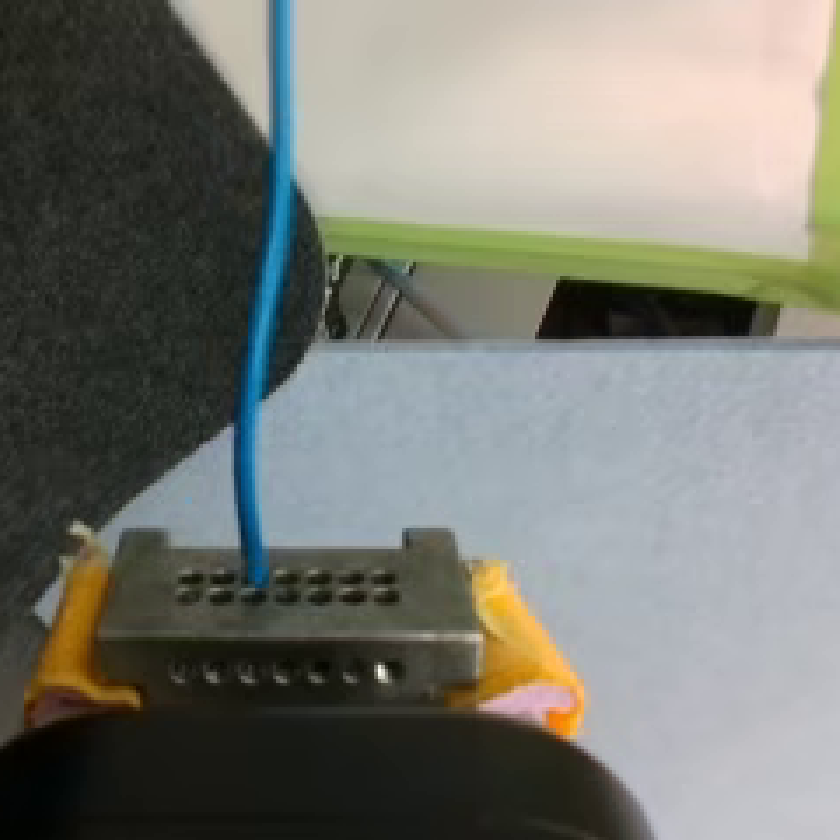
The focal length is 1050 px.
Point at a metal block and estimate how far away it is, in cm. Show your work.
Position in the image: (358, 635)
Edges: (102, 620), (473, 616)
Size in the image = sqrt((473 - 102)^2 + (620 - 616)^2) = 371 px
True size: about 3.9 cm
Depth = focal length * true size / size in the image = 1050 * 3.9 / 371 = 11.0 cm
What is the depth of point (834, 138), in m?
0.326
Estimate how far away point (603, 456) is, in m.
0.454
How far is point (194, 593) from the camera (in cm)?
11.6
